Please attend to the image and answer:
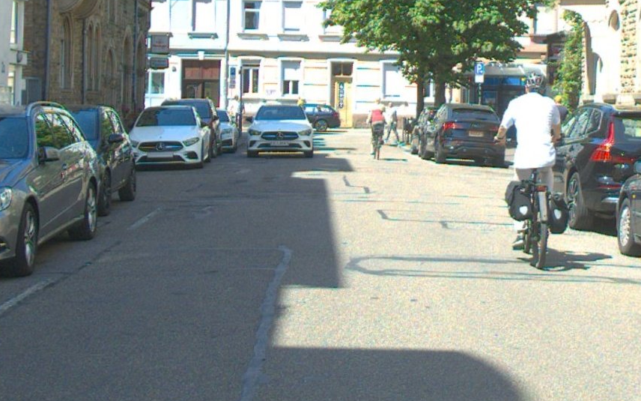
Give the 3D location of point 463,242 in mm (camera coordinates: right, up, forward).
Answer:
(1593, -442, 13444)

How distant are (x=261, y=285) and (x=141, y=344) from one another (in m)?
2.48

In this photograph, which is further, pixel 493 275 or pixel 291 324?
pixel 493 275

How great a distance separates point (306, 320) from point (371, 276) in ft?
7.48

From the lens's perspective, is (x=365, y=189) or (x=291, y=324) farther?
(x=365, y=189)

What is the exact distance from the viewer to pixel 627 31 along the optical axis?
29350mm

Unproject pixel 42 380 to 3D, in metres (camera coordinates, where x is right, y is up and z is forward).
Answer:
(-1.53, -0.94, 6.84)

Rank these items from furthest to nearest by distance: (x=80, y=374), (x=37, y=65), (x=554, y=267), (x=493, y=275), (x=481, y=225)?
(x=37, y=65)
(x=481, y=225)
(x=554, y=267)
(x=493, y=275)
(x=80, y=374)

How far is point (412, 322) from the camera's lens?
8464 millimetres

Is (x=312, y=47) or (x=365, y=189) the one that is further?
(x=312, y=47)

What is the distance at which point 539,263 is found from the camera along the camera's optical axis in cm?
1187

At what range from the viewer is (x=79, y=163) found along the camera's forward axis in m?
13.2

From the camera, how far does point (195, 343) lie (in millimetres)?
7722

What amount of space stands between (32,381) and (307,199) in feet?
40.6

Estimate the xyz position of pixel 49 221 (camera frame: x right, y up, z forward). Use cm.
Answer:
(-255, -18, 1162)

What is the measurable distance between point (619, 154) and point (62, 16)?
23.4 meters

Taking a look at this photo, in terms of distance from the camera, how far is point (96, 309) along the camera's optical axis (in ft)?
29.5

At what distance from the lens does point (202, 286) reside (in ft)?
33.1

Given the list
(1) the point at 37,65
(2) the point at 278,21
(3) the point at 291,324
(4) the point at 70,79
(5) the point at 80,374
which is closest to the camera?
(5) the point at 80,374

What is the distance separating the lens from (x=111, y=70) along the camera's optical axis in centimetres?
4442

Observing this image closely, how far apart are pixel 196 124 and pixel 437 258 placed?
1745 centimetres

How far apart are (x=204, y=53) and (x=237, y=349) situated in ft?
212

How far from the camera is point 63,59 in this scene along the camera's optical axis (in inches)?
1445
